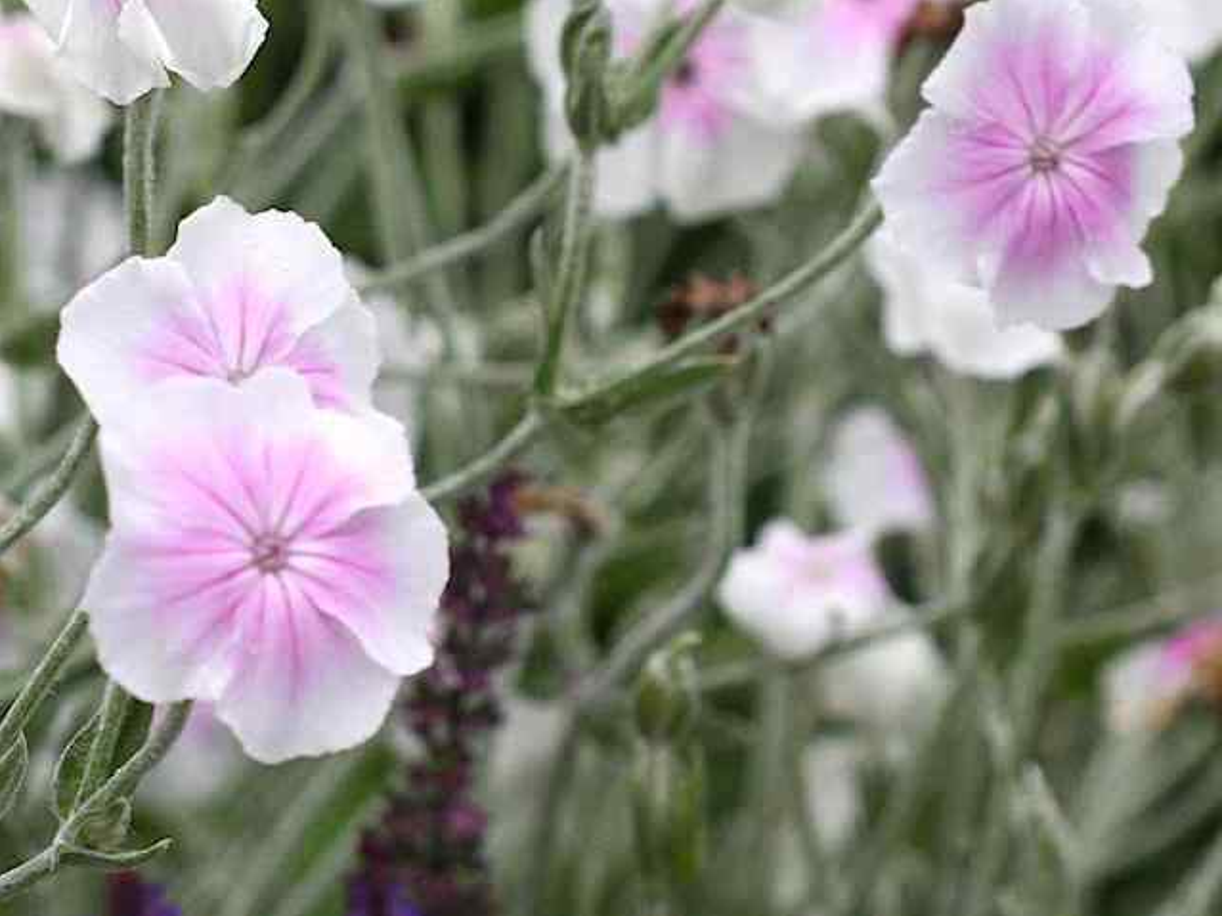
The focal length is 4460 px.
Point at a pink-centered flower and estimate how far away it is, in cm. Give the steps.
Position in the image: (264, 561)
Edge pixels: (165, 385), (368, 737)
Apparent span = √((368 - 165)² + (737 - 385)²) = 406 px
Physical span ≈ 3.7 cm
Depth = focal length × physical span / apparent span = 4460 × 3.7 / 406 = 40.6 cm
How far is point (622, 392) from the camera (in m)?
0.47
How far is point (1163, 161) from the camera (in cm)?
44.7
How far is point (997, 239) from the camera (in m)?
0.45
